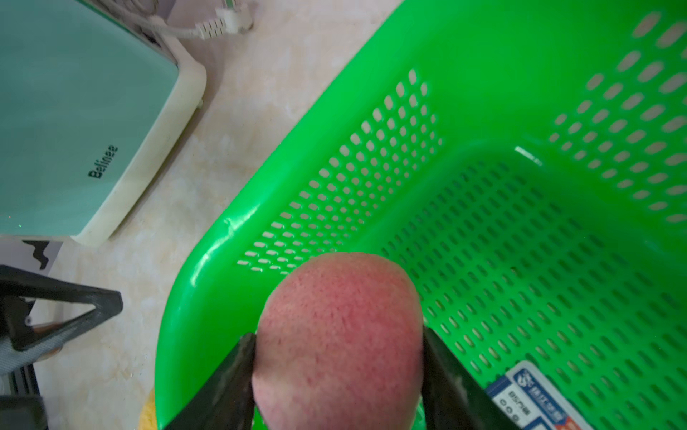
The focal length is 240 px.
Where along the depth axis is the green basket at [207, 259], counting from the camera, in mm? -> Somewhere near 130 mm.
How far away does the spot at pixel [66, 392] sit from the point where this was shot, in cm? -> The spot at pixel [66, 392] sits about 33.2 cm away.
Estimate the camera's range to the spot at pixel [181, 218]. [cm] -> Looks like 28.9 cm.
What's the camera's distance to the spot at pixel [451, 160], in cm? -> 16.7 cm.
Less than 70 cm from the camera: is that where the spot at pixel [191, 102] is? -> yes
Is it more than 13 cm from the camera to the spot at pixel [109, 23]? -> yes
